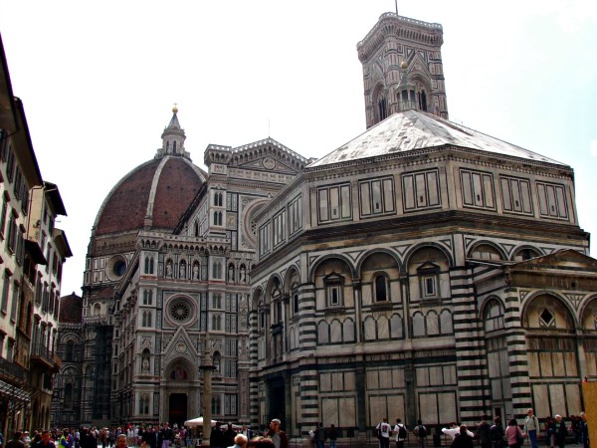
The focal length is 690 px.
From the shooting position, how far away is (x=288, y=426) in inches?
1210

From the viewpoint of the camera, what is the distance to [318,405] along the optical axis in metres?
29.0

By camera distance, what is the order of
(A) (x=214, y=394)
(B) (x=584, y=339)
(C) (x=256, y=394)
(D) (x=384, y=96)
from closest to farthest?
(B) (x=584, y=339) < (C) (x=256, y=394) < (A) (x=214, y=394) < (D) (x=384, y=96)

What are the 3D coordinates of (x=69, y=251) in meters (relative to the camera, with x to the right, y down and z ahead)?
(-13.61, 1.62, 41.03)

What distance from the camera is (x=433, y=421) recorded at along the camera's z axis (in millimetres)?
27297

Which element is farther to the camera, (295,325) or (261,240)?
(261,240)

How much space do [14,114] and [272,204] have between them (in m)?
17.1

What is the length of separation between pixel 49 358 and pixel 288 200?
14373 millimetres

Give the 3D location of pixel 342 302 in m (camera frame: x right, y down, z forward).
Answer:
(1.91, 3.37, 29.83)

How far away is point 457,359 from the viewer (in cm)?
2719

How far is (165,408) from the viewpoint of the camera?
54.8 m

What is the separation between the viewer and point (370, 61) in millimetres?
71125

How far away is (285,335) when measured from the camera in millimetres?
32500

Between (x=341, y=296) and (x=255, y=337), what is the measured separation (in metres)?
7.96

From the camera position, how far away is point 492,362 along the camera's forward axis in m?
26.8

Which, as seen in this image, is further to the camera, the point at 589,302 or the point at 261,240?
the point at 261,240

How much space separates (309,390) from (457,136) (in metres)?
13.9

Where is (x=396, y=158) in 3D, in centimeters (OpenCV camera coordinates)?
(434, -288, 3061)

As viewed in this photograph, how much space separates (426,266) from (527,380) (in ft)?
20.2

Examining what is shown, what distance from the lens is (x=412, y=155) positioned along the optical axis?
1196 inches

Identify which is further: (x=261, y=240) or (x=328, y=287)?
(x=261, y=240)

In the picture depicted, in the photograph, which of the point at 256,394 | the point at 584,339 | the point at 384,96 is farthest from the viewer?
the point at 384,96

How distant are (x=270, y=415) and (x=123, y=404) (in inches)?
1366
